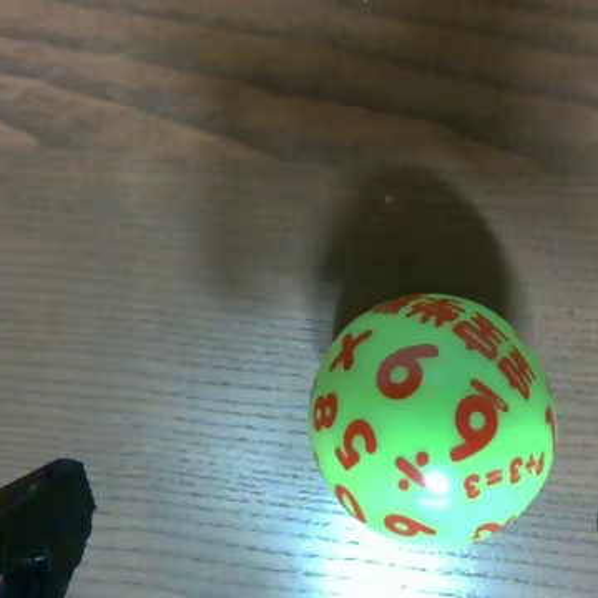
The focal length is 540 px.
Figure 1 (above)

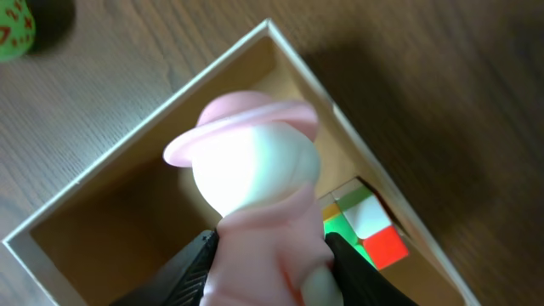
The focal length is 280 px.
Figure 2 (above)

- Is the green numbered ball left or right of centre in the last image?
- left
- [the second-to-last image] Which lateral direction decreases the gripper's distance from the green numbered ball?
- right
